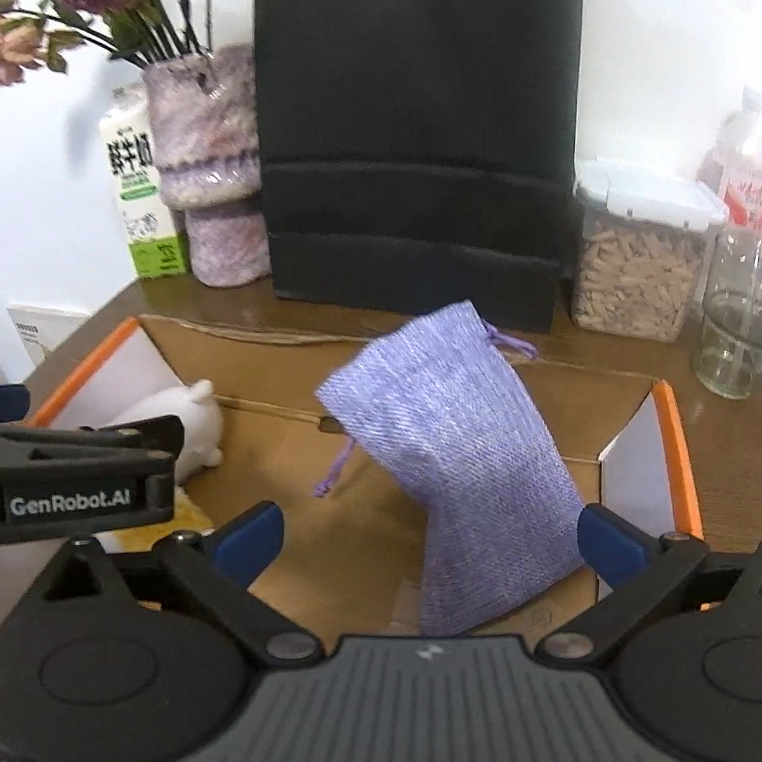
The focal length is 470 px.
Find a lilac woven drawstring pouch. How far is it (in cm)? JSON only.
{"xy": [436, 405], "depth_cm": 20.2}
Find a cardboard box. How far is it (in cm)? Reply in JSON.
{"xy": [344, 571], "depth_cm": 22.2}
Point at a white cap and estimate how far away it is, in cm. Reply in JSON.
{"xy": [754, 99], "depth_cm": 26.0}
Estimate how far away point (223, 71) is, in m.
0.301
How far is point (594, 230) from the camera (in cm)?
31.7
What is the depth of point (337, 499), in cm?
25.5
